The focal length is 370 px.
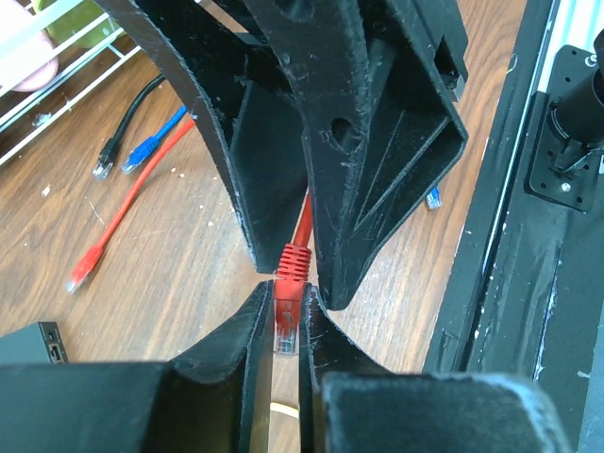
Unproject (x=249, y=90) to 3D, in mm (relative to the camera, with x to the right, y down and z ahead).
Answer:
(-20, -47, 123)

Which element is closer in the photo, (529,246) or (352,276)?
(352,276)

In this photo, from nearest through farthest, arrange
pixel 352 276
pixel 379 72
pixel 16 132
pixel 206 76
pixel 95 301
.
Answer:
pixel 379 72
pixel 206 76
pixel 352 276
pixel 95 301
pixel 16 132

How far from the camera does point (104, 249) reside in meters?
0.339

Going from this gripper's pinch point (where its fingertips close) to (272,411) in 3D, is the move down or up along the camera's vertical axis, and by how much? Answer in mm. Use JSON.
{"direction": "down", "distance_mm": 133}

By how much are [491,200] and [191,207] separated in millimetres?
308

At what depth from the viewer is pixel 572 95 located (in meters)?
0.375

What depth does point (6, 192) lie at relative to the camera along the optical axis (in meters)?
0.345

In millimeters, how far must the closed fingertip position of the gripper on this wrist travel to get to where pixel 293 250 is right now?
16

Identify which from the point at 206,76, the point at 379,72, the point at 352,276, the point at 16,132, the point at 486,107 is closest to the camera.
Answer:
the point at 379,72

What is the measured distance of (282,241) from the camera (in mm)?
164

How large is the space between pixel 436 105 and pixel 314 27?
0.175ft

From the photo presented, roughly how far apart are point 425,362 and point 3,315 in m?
0.379

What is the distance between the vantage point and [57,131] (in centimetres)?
36.5

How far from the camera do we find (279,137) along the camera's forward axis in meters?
0.141

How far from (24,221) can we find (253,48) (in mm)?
334

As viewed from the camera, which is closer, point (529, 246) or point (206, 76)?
point (206, 76)

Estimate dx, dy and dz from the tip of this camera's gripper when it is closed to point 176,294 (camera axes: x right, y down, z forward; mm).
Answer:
(-112, 35, 187)

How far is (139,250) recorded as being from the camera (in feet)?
1.123

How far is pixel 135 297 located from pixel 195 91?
272mm

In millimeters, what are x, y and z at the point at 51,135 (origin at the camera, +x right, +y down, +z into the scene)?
(-256, -94, 363)

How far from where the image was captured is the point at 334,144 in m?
0.094

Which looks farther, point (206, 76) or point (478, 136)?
point (478, 136)

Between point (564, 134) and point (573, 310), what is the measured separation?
18.6cm

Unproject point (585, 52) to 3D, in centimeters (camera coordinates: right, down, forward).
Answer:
(32.9, -21.0, 43.1)

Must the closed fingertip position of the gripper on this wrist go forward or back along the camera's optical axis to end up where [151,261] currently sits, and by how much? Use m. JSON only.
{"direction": "forward", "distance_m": 0.192}

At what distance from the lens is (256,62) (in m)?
0.124
